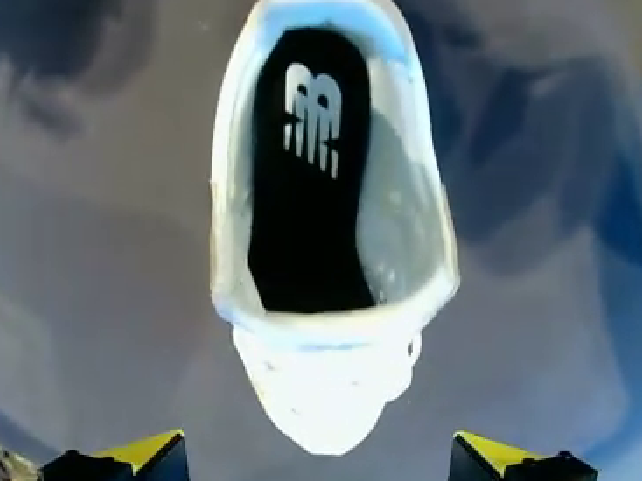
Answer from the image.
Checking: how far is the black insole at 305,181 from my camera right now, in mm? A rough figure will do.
~189 mm
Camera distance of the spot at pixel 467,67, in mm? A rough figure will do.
~206 mm
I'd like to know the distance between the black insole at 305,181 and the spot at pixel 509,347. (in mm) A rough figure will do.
~217 mm
